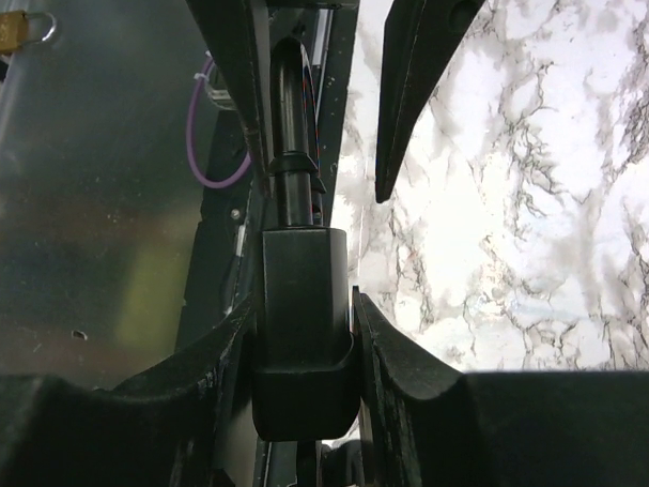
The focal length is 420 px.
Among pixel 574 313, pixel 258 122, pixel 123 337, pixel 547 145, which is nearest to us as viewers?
pixel 258 122

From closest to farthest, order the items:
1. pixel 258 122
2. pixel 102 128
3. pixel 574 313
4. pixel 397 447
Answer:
pixel 397 447
pixel 258 122
pixel 574 313
pixel 102 128

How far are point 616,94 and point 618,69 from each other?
2.9 cm

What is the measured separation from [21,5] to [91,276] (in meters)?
0.49

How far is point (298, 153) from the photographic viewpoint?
11.5 cm

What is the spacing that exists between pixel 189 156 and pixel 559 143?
420mm

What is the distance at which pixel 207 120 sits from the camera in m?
0.53

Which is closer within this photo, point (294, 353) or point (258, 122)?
point (294, 353)

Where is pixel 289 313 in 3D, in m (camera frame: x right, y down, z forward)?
(-0.008, 0.016, 0.099)

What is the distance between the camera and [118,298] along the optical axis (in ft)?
1.67

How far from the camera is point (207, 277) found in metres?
0.48

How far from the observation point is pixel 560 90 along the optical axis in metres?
0.44

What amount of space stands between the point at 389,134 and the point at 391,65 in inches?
0.93

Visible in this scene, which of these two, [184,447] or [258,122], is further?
[258,122]

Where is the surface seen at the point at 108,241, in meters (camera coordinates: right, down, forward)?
(-0.275, -0.003, 0.532)

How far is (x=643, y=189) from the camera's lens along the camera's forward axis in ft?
1.30

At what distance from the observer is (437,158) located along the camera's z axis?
45.2 centimetres

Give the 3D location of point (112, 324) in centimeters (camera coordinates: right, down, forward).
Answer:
(-25.5, 9.8, 50.2)

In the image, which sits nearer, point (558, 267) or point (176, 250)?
point (558, 267)

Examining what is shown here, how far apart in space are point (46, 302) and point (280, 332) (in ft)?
1.83

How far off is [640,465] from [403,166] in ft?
1.46

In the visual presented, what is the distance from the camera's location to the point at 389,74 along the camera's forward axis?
153 mm

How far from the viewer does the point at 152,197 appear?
53.1 centimetres
